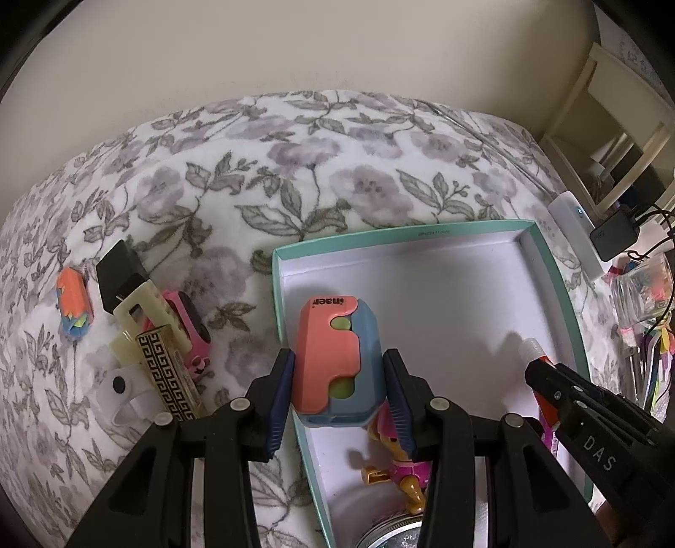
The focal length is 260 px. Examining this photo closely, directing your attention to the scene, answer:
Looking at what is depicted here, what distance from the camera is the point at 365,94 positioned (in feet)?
0.940

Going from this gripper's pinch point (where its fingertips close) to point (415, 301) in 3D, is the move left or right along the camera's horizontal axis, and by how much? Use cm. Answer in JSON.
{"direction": "right", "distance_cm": 5.6}

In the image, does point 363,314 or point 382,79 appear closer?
point 363,314

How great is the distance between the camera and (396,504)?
123 mm

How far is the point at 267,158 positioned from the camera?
0.734 ft

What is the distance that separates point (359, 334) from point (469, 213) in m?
0.175

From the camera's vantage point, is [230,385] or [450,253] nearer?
[230,385]

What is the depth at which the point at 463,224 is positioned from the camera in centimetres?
17.3

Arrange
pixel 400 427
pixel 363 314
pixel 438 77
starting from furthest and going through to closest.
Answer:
pixel 438 77, pixel 363 314, pixel 400 427

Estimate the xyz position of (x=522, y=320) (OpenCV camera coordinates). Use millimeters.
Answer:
(156, 26, 176)

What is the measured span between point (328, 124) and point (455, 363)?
270 mm

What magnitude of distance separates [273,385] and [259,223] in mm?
144

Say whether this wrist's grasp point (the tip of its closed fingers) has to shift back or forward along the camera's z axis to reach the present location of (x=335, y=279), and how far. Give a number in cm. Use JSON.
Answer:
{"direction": "forward", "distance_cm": 4.9}

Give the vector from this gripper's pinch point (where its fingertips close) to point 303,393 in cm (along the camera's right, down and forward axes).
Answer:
(-1.3, 0.8, -3.0)

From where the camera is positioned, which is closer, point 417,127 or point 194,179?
point 194,179

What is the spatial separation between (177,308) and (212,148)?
0.610 feet

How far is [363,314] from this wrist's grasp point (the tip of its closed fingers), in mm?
26

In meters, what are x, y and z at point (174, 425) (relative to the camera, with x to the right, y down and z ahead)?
(-0.052, 0.043, 0.062)

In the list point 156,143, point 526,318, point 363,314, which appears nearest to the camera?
point 363,314

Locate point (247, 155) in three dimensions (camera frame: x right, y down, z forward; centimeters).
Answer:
(-9.0, -13.5, 22.5)

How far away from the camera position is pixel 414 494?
105mm

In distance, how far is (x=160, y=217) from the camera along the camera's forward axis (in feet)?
0.640

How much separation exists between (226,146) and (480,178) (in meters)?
0.280

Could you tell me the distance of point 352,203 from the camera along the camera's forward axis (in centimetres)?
20.8

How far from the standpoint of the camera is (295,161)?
0.224m

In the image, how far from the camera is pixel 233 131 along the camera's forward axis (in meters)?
0.242

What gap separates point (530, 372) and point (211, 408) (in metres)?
0.212
